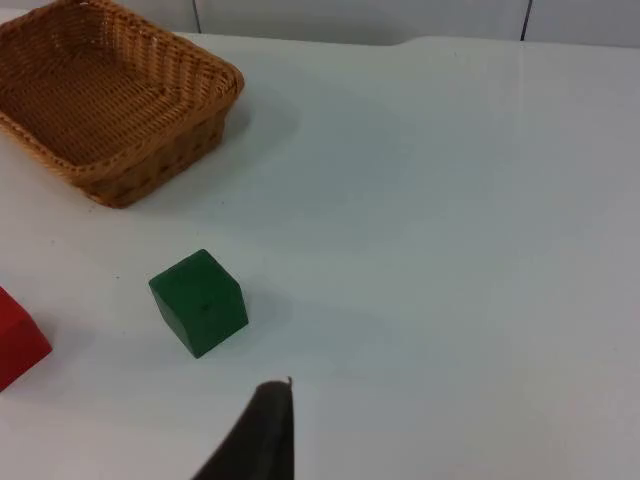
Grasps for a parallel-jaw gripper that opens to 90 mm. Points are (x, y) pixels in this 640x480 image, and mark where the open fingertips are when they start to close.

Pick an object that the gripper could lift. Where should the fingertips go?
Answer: [[156, 335], [243, 283]]

